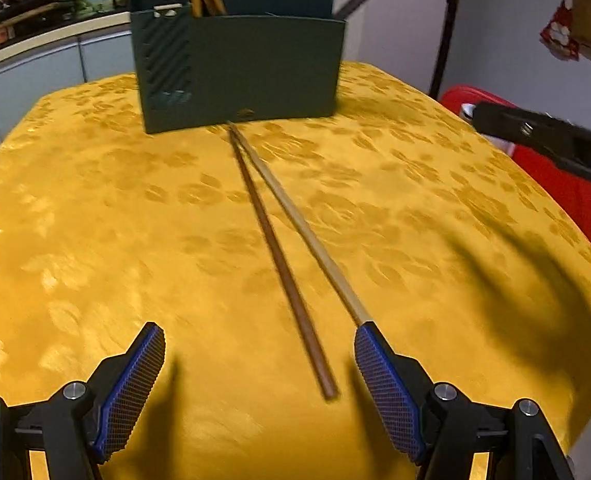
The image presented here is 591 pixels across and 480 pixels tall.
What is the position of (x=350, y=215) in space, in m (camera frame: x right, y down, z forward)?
(0.038, -0.017, 0.217)

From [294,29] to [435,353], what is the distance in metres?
0.28

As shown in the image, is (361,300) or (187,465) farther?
(361,300)

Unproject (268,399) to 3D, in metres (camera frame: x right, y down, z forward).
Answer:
(-0.010, 0.068, 0.124)

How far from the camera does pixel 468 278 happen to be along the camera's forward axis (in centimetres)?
18.8

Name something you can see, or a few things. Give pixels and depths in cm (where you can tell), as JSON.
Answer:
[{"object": "green holder", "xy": [248, 70], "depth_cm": 27.0}, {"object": "stove", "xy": [30, 10]}]

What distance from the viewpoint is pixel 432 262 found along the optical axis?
0.19 meters

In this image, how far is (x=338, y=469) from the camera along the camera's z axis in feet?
0.34

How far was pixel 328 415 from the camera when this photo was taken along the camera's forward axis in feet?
0.40

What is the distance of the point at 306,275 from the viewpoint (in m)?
0.17

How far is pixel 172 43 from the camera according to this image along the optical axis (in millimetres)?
226

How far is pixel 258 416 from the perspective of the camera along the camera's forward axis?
0.12 meters

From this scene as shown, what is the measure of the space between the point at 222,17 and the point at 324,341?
265mm

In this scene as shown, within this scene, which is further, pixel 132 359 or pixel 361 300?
pixel 361 300

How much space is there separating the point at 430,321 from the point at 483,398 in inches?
2.13

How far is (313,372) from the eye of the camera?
5.32 inches

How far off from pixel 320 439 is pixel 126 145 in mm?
284

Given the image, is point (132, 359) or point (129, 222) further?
point (129, 222)
